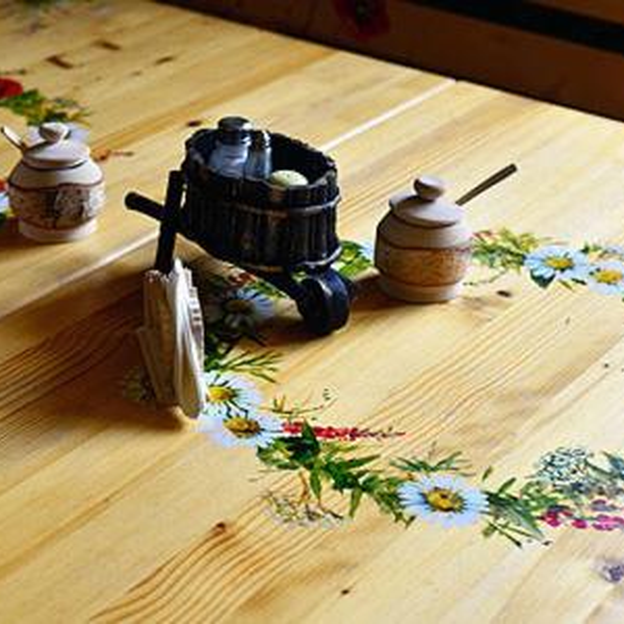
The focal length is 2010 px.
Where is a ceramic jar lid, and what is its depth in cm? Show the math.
Position in the image: (427, 204)
Edges: (392, 198), (462, 213)
Size in the image = sqrt((462 - 392)^2 + (213 - 198)^2) = 72 px
True size: about 5.7 cm
Depth = focal length * true size / size in the image = 2010 * 5.7 / 72 = 159.1 cm
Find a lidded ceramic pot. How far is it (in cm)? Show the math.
Position in the image: (423, 244)
Edges: (419, 302), (427, 177)
Size in the image = sqrt((427 - 419)^2 + (302 - 177)^2) = 125 px
True size: about 9.8 cm
Depth = focal length * true size / size in the image = 2010 * 9.8 / 125 = 157.6 cm
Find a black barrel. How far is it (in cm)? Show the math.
Position in the image: (263, 209)
Edges: (186, 192), (335, 225)
Size in the image = sqrt((335 - 186)^2 + (225 - 192)^2) = 153 px
True size: about 11.8 cm
Depth = focal length * true size / size in the image = 2010 * 11.8 / 153 = 155.0 cm
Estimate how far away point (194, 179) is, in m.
1.573
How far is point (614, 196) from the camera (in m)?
1.779
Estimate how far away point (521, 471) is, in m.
1.409
